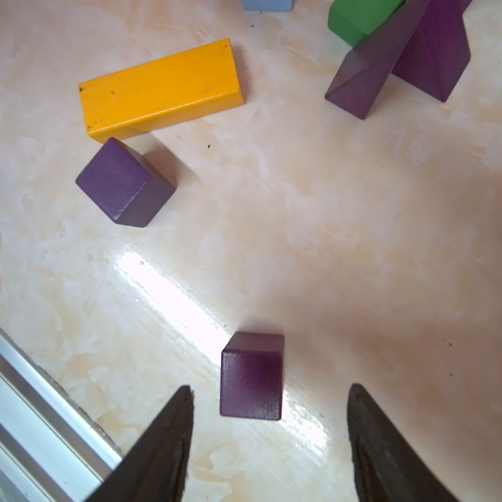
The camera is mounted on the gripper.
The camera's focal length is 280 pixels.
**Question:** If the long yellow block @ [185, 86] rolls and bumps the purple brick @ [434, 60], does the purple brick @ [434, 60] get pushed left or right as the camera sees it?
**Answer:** right

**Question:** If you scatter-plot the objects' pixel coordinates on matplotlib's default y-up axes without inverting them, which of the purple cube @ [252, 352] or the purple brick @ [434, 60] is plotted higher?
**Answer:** the purple cube

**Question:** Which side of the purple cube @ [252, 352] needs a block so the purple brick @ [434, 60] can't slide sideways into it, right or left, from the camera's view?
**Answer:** right

